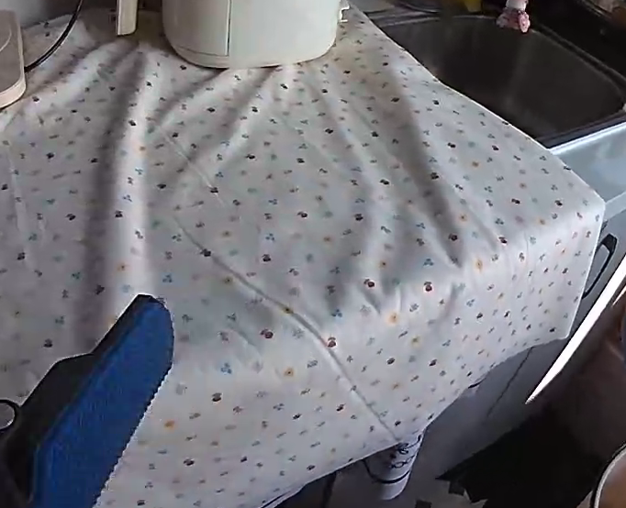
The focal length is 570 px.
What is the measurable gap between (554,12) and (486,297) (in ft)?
1.93

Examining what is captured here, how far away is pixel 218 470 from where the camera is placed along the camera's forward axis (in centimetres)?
41.0

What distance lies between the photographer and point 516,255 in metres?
0.46

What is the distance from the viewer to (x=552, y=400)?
1218 millimetres

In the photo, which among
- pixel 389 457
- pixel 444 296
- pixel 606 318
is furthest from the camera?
pixel 606 318

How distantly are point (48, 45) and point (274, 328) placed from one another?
46.5 centimetres

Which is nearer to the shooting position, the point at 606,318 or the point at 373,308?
the point at 373,308

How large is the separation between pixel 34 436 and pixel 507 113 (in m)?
0.91

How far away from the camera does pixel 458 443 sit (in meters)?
0.98

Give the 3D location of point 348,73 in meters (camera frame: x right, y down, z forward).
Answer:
(0.039, -0.207, 0.627)

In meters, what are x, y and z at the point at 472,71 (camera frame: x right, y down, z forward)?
(0.261, -0.298, 0.868)

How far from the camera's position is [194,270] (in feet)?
1.35

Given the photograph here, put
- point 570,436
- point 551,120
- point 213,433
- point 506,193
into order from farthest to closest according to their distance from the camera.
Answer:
point 570,436 > point 551,120 > point 506,193 > point 213,433

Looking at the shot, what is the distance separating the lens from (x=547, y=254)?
1.579 ft

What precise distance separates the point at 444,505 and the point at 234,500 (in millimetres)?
899

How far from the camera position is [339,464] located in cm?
49.4

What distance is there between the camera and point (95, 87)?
55.9cm

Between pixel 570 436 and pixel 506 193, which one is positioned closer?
pixel 506 193

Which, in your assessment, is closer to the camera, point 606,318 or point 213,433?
point 213,433

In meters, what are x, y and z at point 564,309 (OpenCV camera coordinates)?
(0.266, 0.068, 0.567)

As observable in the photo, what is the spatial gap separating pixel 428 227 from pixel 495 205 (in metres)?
0.07

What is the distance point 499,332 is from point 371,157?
0.21m

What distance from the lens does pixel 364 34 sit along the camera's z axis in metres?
0.67
